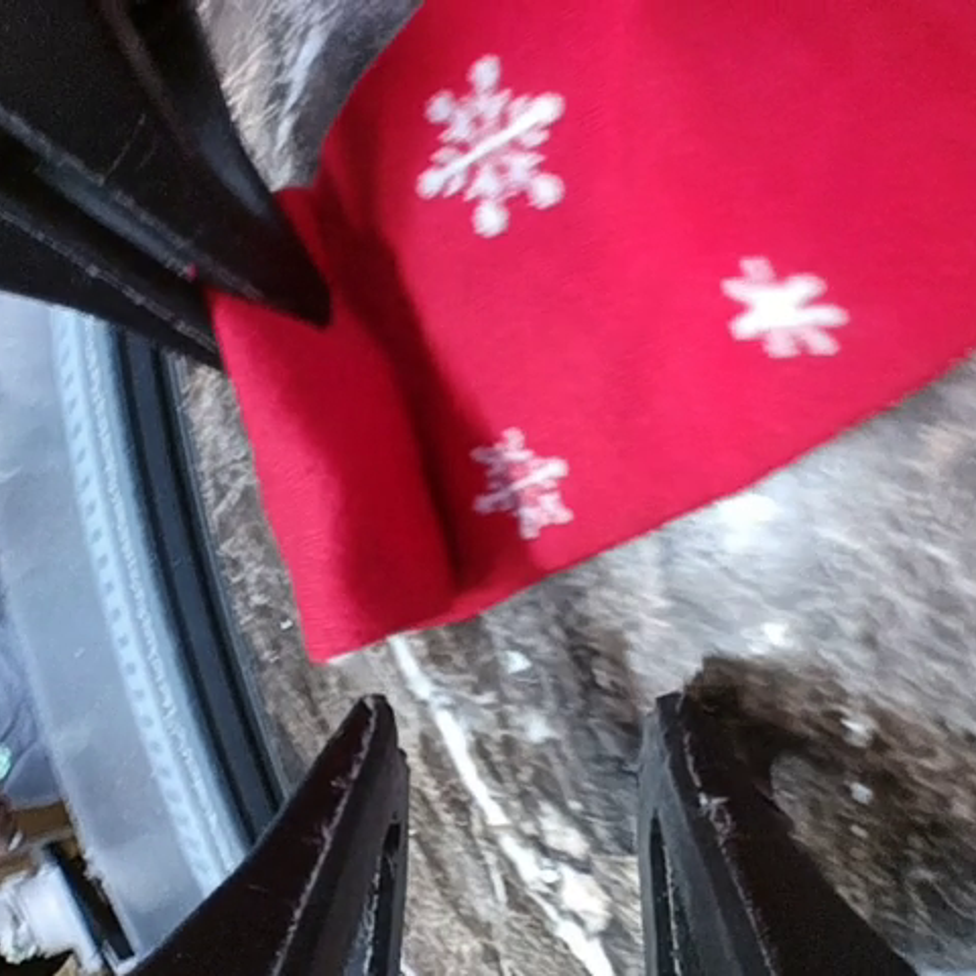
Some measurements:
> Determine the left-right offset of the red fabric seen at (909, 171) from the fingertips. A rough figure will do. Reply in plain English.
Around 4 cm to the right.
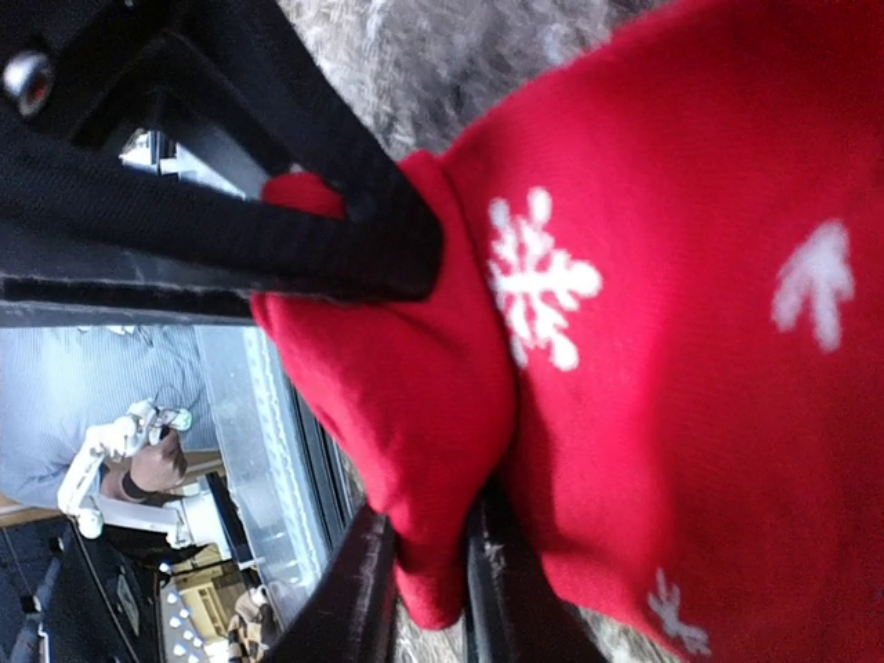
> Determine the left-right offset of the red fabric seen at (680, 183) from the fingertips. A rough figure will do. Reply in plain English.
Around 3 cm to the right.
